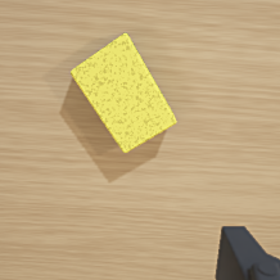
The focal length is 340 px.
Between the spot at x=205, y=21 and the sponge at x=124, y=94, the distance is 11.0 cm.
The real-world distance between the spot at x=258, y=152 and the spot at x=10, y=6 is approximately 31.4 cm.
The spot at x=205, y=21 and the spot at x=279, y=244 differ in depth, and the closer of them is the spot at x=205, y=21.
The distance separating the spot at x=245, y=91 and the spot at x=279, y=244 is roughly 21.7 cm.
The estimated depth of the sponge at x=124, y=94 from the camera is 35.4 cm.
